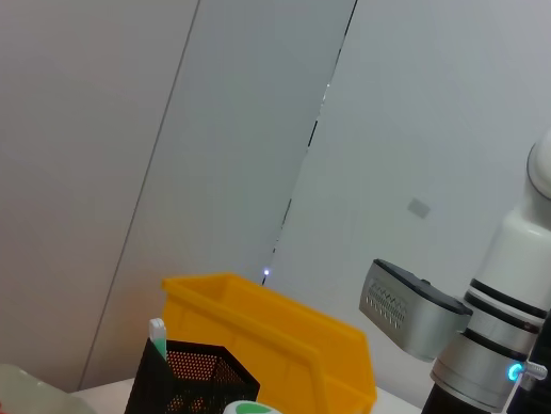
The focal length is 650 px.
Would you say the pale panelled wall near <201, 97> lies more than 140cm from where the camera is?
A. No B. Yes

A

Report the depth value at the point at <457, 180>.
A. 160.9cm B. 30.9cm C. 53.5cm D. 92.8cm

D

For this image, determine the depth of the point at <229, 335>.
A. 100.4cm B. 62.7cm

B

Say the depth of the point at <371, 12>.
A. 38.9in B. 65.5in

A

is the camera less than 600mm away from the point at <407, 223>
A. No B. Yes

A

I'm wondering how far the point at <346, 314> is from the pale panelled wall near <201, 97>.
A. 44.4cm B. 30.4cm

A

